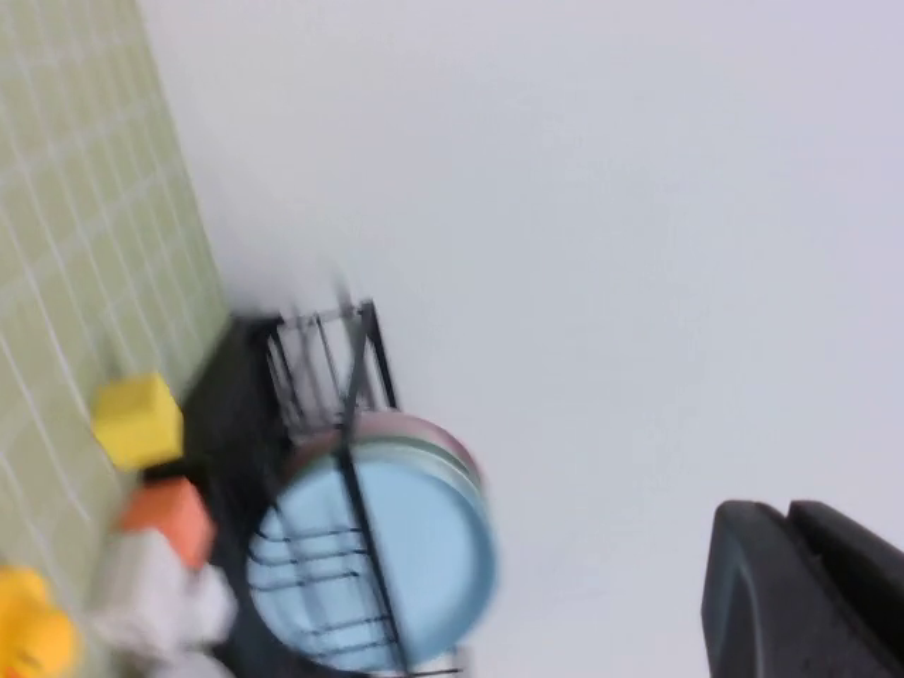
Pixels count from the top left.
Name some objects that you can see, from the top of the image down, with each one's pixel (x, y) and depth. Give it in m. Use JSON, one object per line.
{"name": "black dish rack", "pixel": [317, 372], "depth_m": 0.823}
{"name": "yellow block", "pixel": [139, 423], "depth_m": 0.476}
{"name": "orange block", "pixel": [174, 507], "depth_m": 0.490}
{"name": "light blue plate", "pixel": [432, 531], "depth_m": 0.665}
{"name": "white plastic object", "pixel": [139, 606], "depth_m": 0.438}
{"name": "white plastic object", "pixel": [211, 613], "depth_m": 0.526}

